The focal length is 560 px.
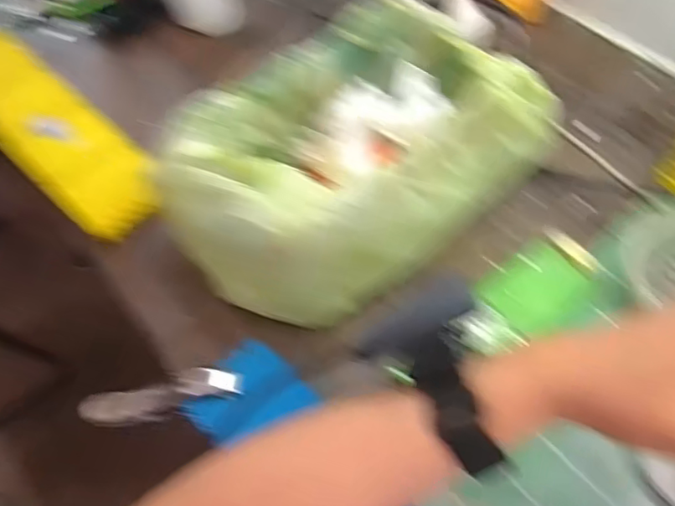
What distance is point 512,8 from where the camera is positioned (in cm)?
64.9

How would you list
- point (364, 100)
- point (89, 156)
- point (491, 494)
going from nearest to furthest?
point (491, 494) < point (364, 100) < point (89, 156)

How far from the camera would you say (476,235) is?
484 millimetres

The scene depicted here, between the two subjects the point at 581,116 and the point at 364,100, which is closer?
the point at 364,100

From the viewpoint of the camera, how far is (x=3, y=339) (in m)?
1.65

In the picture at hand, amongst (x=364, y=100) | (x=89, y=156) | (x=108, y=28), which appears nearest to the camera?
(x=364, y=100)

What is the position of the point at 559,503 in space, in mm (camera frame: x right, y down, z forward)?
(148, 165, 365)

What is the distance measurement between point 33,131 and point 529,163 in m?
0.46

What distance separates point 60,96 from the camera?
0.59 m

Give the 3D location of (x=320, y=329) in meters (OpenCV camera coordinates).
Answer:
(-0.012, 0.061, 0.457)

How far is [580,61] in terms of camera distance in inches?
23.92

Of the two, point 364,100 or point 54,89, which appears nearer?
point 364,100

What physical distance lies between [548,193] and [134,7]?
1.623 ft

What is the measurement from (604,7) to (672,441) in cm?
50.8

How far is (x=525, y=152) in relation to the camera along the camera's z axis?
477 mm

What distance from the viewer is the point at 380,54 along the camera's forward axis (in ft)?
1.60

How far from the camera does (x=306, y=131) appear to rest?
475 millimetres

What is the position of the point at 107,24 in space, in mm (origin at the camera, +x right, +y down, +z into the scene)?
(-256, -258, 649)

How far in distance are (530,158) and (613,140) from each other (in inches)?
5.05

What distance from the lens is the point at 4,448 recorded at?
111.0 cm

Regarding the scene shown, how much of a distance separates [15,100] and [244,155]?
1.018ft

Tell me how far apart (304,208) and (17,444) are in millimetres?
1008
